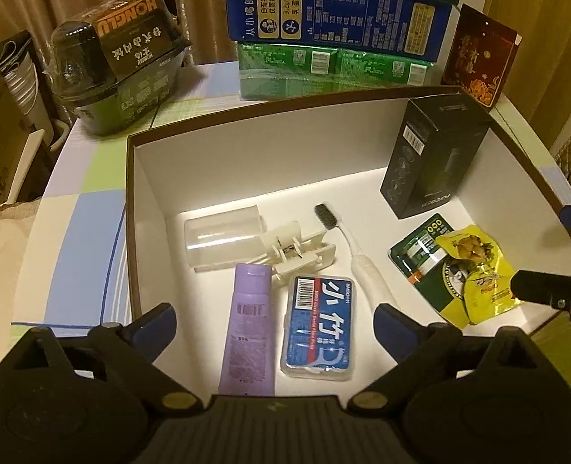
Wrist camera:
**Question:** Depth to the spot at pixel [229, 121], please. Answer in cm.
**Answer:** Somewhere near 26.2cm.

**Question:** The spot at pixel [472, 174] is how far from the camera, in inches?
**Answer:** About 12.7in from the camera.

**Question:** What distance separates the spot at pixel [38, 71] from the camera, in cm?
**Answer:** I'd estimate 96.5cm.

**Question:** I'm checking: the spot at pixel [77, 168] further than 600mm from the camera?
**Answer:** no

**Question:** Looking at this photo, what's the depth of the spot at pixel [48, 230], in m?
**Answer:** I'd estimate 0.322m.

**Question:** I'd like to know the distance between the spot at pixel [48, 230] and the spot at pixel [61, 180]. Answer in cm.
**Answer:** It comes to 8.1cm.

